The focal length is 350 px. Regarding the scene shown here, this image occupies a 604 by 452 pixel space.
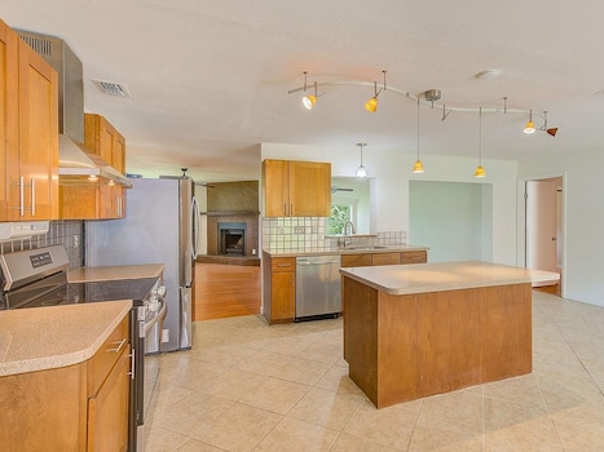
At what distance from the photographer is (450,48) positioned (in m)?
1.96

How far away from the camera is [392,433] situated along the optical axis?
208cm

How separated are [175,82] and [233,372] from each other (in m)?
2.37

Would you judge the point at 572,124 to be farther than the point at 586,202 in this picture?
No

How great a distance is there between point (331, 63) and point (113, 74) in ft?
5.07

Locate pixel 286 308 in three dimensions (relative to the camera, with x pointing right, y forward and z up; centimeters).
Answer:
(-16, 426, -100)

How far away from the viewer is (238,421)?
90.6 inches

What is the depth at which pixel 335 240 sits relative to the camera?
5010mm

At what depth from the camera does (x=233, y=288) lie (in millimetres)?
6518

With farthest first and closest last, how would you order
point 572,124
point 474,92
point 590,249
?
point 590,249, point 572,124, point 474,92

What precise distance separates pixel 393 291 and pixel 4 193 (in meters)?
1.95

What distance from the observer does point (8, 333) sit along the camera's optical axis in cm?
155

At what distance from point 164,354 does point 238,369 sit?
856mm

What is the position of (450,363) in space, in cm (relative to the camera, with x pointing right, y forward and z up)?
(113, 252, -104)

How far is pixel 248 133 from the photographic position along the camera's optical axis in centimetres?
423

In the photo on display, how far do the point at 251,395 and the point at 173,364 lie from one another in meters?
0.97

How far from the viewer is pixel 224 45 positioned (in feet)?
6.86

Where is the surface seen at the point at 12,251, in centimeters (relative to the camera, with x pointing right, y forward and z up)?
(-183, 241, -16)

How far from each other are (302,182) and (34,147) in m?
3.10

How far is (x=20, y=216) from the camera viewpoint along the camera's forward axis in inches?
62.2

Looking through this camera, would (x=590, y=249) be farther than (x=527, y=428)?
Yes

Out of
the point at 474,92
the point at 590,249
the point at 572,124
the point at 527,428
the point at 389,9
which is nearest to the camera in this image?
the point at 389,9

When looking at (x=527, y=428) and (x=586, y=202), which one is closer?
(x=527, y=428)
